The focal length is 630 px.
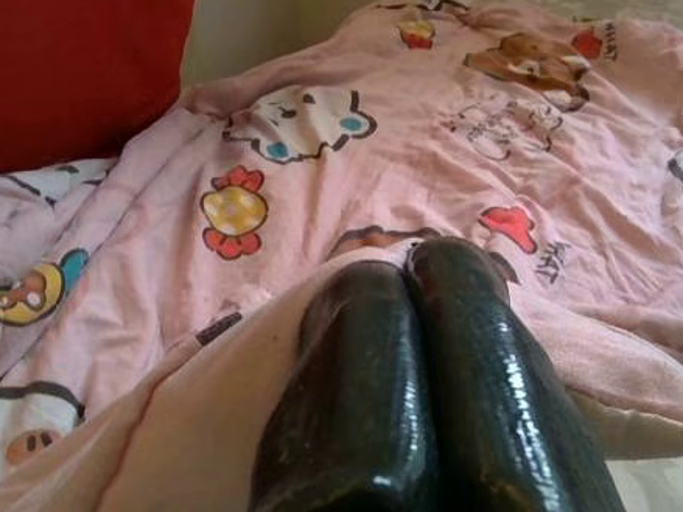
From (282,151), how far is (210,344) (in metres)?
0.62

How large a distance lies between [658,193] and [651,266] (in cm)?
13.8

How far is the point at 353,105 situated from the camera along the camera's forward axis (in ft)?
2.66

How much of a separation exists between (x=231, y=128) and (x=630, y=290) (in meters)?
0.51

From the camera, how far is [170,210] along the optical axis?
631 mm

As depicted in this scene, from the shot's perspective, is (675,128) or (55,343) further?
(675,128)

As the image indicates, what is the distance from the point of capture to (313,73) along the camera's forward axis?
0.86 m

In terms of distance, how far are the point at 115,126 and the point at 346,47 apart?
369 millimetres

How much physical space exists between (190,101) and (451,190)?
408 mm

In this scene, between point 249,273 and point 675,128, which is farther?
point 675,128

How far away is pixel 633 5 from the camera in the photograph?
1.15 meters

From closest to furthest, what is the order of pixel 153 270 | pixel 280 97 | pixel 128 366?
pixel 128 366 < pixel 153 270 < pixel 280 97

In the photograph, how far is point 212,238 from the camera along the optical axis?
609mm

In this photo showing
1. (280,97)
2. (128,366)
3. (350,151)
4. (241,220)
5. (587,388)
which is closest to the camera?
(587,388)

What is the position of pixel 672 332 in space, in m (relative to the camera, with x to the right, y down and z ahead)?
(0.268, 0.062, 0.483)

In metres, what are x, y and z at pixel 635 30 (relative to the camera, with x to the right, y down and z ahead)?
(0.439, -0.338, 0.895)

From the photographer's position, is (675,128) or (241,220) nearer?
(241,220)

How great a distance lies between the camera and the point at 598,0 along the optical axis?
3.834 feet

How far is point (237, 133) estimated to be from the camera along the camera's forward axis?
0.77m

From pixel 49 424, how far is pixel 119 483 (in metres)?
0.37

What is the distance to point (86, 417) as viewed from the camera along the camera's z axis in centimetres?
45.2

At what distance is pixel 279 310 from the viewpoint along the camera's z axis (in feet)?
0.33

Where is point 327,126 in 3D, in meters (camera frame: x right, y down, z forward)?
(-0.018, -0.158, 0.767)
